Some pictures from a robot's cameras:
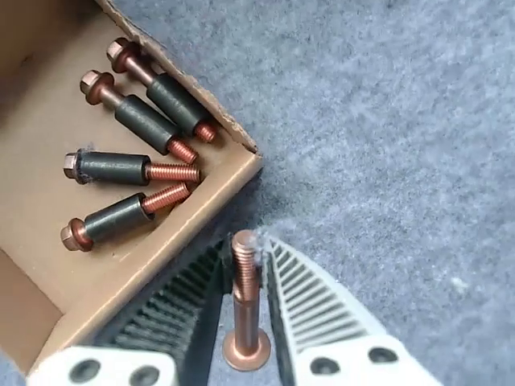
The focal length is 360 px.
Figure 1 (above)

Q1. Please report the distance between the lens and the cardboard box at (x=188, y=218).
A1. 16.4cm.

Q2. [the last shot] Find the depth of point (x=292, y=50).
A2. 20.7cm.

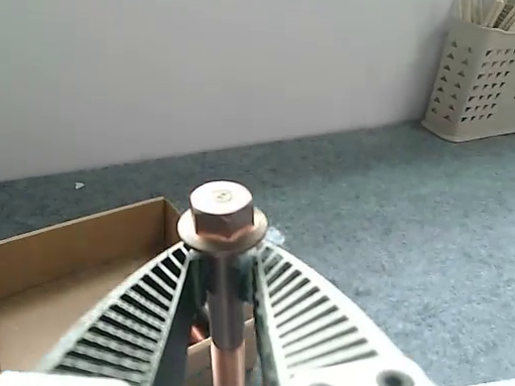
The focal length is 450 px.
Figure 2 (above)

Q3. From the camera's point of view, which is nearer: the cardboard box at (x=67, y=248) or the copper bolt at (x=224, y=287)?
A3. The copper bolt.

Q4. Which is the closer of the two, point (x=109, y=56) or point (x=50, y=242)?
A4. Point (x=50, y=242).

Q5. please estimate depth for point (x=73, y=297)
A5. 34.7cm.

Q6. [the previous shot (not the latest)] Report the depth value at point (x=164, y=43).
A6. 21.3cm.

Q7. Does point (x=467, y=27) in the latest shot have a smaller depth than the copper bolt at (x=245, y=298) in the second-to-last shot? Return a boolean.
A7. False

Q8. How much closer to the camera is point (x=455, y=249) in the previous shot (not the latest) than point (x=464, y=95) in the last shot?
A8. 39.2cm.

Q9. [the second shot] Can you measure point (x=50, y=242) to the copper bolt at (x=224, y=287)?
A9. 26.3cm.

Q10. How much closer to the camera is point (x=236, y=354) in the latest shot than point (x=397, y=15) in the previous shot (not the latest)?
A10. 5.9cm.

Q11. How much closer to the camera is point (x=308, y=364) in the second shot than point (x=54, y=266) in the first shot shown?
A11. 13.5cm.

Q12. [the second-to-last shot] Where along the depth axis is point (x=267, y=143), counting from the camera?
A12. 21.0cm.

